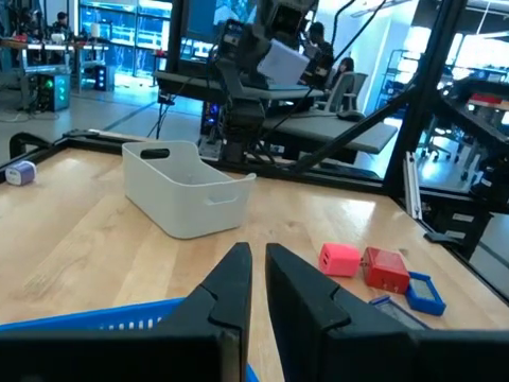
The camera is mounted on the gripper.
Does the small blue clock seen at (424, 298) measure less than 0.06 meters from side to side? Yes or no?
Yes

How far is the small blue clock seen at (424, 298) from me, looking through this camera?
0.392 meters

